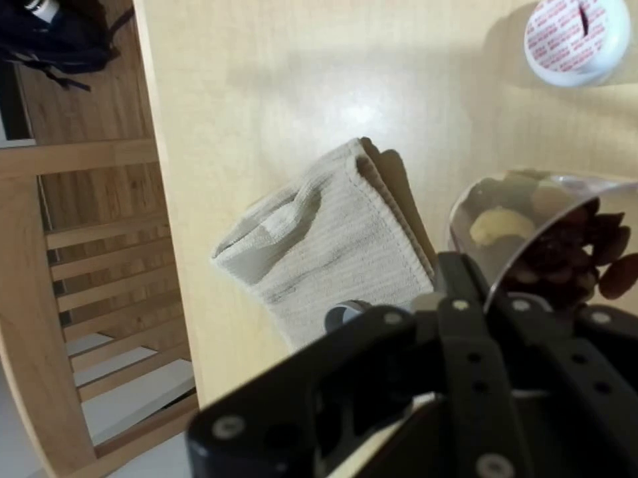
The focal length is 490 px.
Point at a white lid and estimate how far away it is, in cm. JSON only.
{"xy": [577, 28], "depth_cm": 23.0}
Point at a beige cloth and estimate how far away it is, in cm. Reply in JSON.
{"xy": [319, 249], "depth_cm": 42.8}
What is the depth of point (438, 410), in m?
0.091
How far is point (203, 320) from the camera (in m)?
0.579
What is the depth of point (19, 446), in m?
1.531
